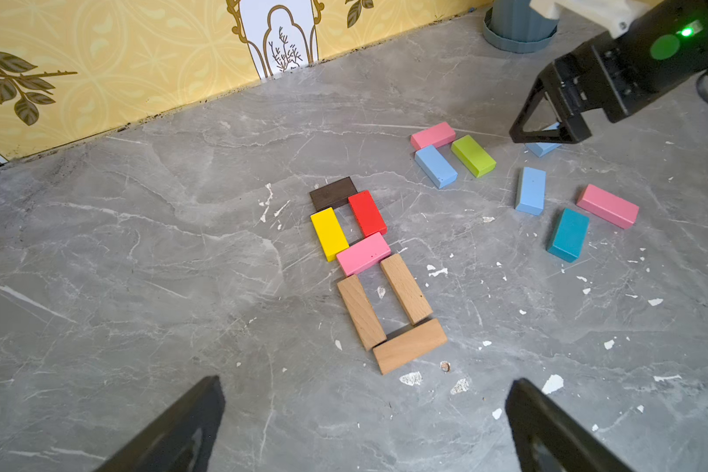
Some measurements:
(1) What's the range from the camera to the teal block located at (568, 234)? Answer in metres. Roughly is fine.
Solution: The camera is 0.35 m from the teal block located at (568, 234).
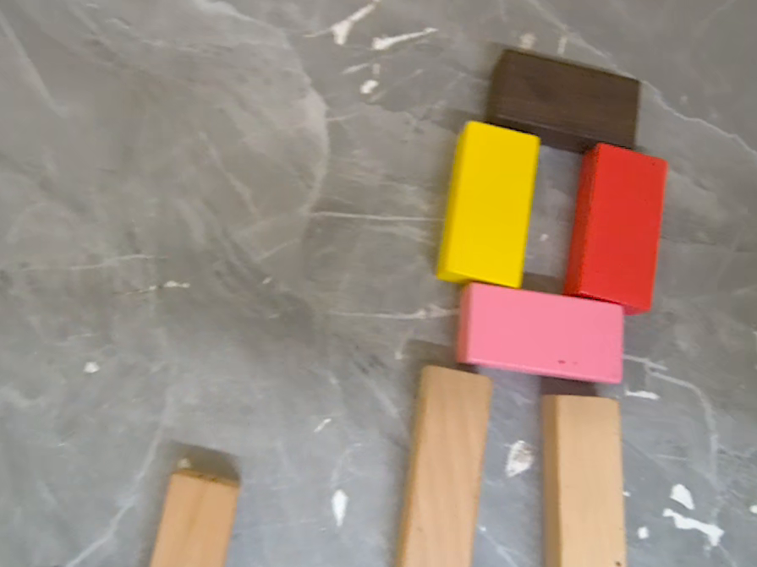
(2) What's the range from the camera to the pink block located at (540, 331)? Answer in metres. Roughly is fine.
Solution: The camera is 0.22 m from the pink block located at (540, 331).
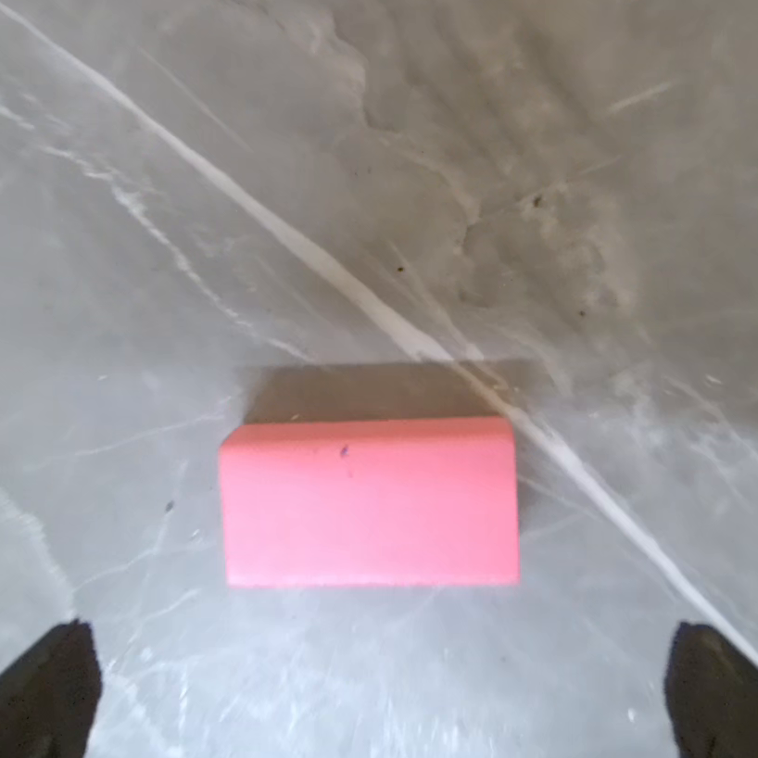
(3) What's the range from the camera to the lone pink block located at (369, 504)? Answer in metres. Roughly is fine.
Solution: The camera is 0.12 m from the lone pink block located at (369, 504).
